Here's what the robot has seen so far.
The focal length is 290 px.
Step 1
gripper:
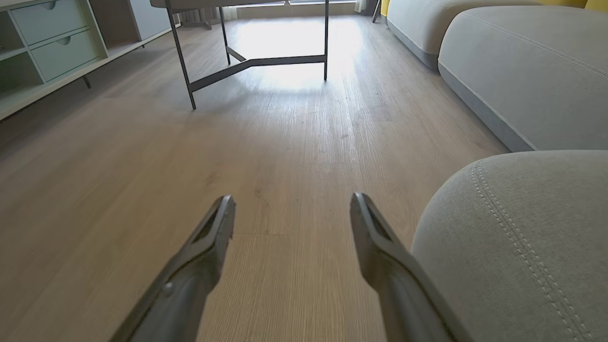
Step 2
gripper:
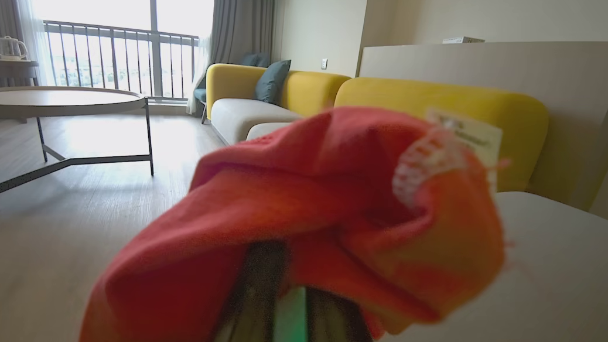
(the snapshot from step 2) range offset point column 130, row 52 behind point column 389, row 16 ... 100.4 centimetres
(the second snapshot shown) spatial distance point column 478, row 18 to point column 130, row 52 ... 327.0 centimetres
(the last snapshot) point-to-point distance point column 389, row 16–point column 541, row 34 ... 100.3 centimetres
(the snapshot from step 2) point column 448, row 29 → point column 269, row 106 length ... 125.3 centimetres
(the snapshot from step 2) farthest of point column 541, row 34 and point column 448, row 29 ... point column 448, row 29
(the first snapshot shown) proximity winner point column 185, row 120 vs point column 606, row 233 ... point column 606, row 233
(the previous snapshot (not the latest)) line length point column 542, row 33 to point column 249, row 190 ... 90.7 centimetres
